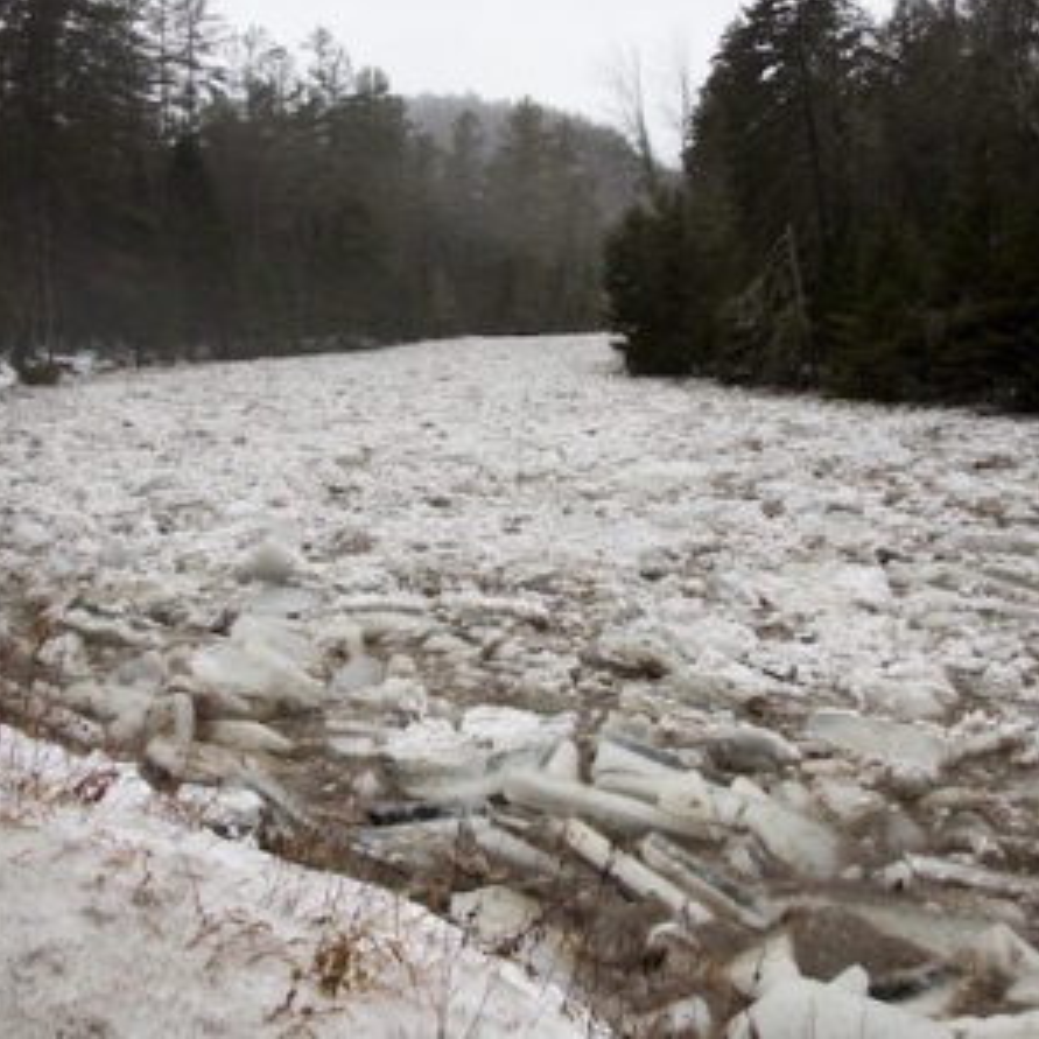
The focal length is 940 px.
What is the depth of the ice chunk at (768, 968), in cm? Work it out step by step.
Opposite edges: (726, 980), (795, 949)
Physical span ≈ 23.2 cm
Span in the image = √((795 - 726)² + (980 - 949)²) = 76 px
Distance = focal length × physical span / span in the image = 940 × 23.2 / 76 = 286.9 cm
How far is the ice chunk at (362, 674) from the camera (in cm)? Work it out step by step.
Opposite edges: (332, 685), (384, 665)
Physical span ≈ 31.6 cm
Span in the image = √((384 - 332)² + (685 - 665)²) = 56 px
Distance = focal length × physical span / span in the image = 940 × 31.6 / 56 = 530.4 cm
